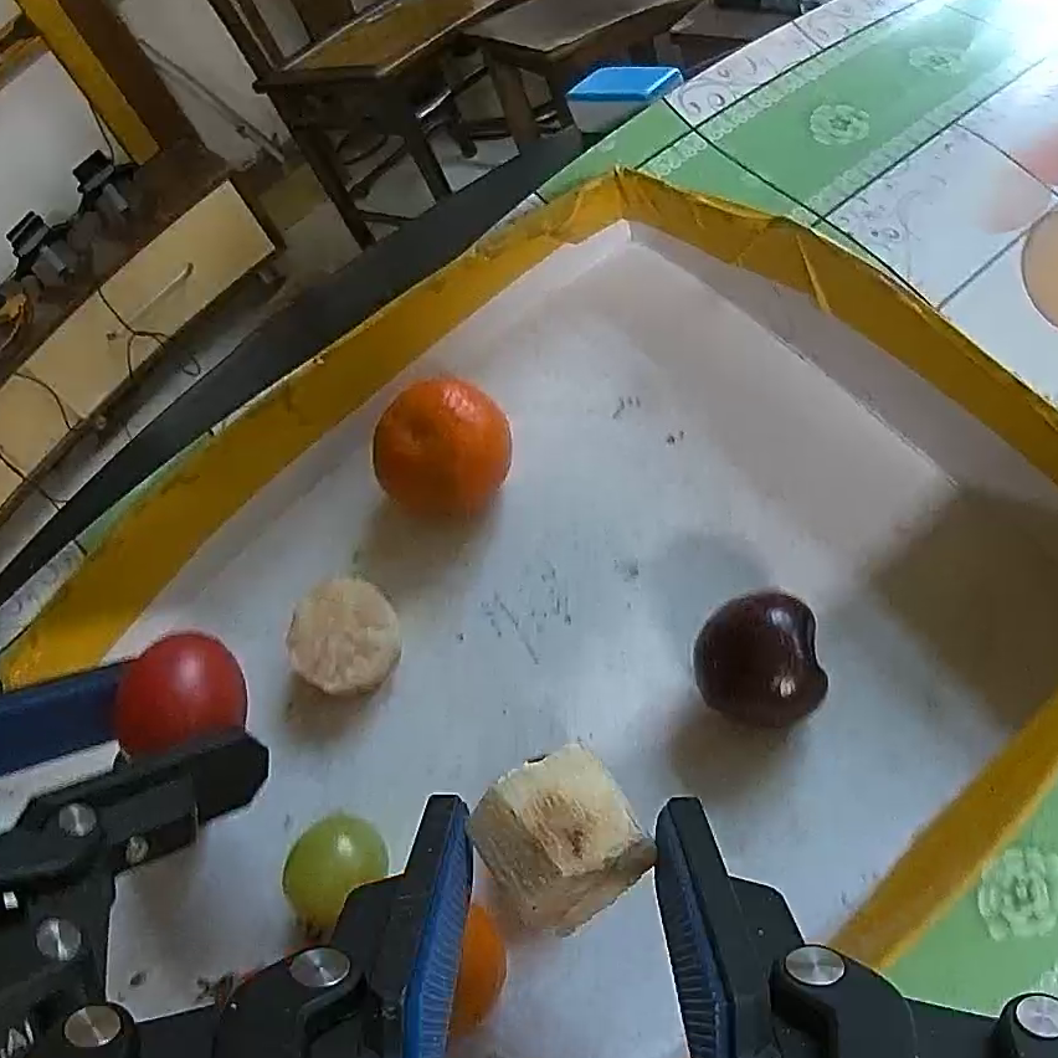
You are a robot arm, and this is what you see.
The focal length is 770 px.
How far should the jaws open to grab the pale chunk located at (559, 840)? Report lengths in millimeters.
23 millimeters

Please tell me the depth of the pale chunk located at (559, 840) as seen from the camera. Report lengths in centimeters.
10.9 centimeters

